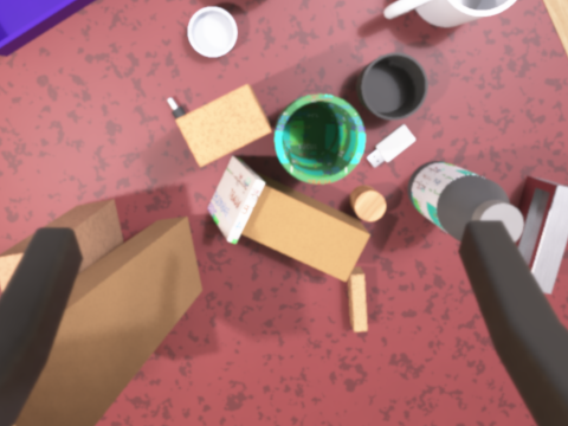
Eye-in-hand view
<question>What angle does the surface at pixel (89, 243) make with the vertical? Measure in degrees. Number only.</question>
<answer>0</answer>
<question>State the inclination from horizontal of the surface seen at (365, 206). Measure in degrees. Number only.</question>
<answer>0</answer>
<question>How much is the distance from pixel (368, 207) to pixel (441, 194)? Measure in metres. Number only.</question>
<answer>0.08</answer>
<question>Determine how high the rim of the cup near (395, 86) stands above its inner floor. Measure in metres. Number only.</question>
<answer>0.04</answer>
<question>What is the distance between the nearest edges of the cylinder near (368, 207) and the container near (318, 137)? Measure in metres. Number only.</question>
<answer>0.04</answer>
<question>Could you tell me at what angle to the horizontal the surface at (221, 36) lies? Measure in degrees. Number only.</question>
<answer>0</answer>
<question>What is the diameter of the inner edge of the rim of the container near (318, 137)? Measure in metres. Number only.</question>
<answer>0.06</answer>
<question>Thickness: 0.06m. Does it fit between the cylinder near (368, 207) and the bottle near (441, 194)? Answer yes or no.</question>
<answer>No</answer>
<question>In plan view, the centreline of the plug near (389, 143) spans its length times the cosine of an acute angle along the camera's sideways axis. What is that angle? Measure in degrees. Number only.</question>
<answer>38</answer>
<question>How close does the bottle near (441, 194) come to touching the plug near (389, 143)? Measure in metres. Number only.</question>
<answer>0.02</answer>
